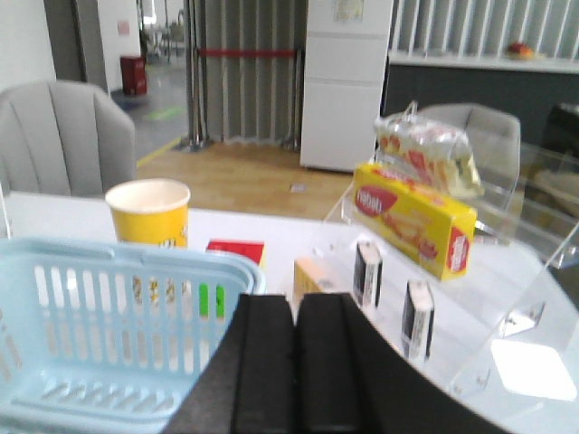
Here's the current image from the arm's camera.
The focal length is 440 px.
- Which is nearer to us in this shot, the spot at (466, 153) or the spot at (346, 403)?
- The spot at (346, 403).
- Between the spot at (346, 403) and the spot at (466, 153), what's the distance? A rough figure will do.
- 498 mm.
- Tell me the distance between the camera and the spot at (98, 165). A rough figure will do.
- 1832 mm.
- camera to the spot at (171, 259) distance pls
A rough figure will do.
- 482 mm.
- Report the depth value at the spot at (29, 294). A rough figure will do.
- 513 mm.
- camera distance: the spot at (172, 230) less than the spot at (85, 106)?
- Yes.
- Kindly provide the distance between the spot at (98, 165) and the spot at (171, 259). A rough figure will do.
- 1514 mm.
